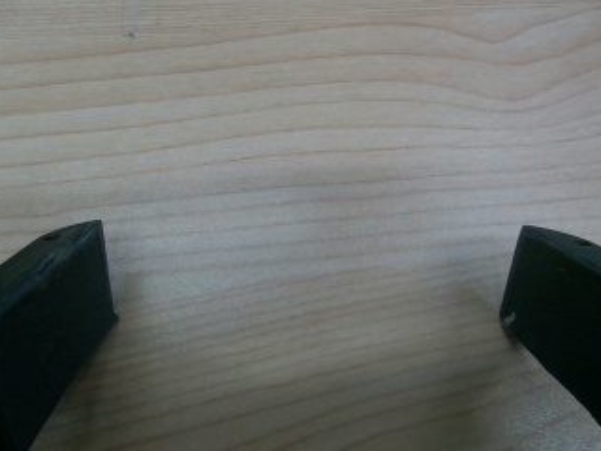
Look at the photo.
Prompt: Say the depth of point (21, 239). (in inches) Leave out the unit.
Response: 3.9

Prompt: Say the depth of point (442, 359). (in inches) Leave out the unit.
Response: 3.8

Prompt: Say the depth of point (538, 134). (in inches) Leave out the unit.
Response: 4.9

